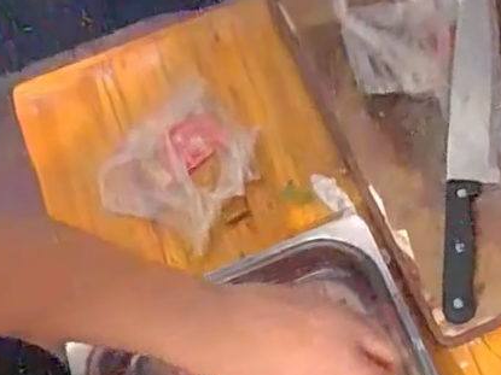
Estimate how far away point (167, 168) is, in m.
0.601
